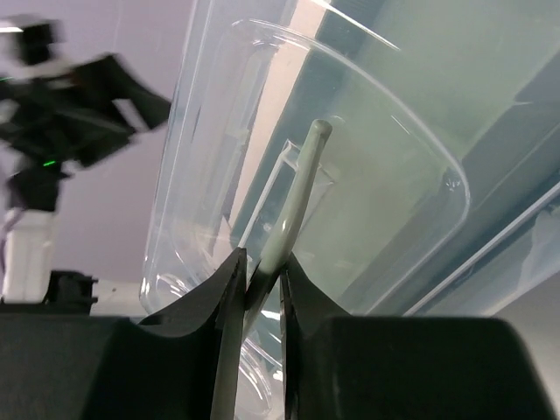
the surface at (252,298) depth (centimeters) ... 12.9
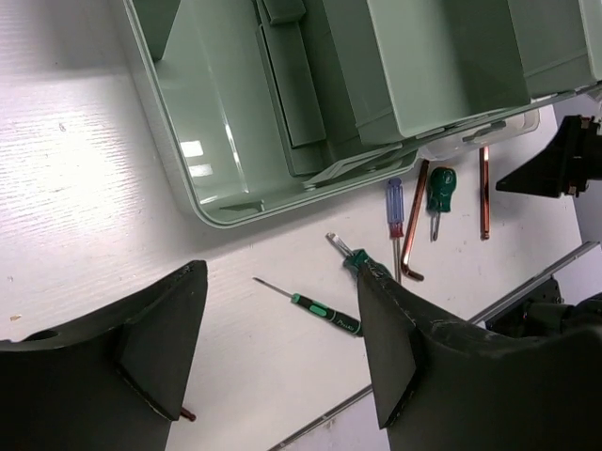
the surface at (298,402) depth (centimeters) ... 38.8
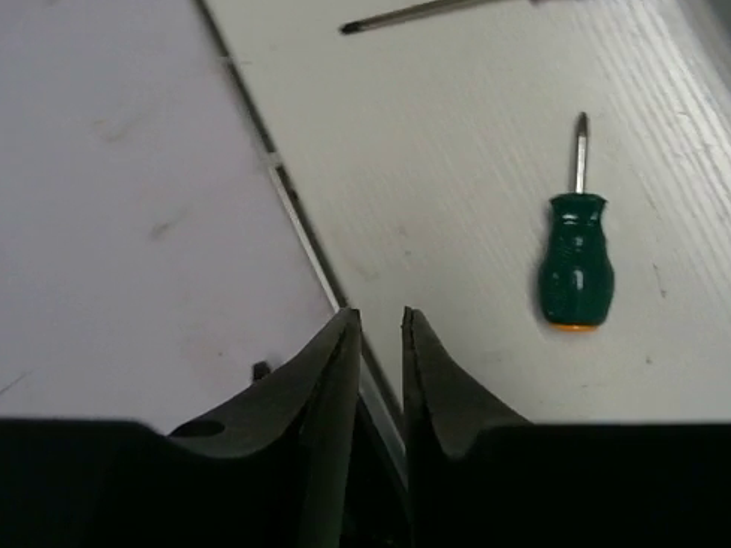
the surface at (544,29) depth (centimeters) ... 26.6
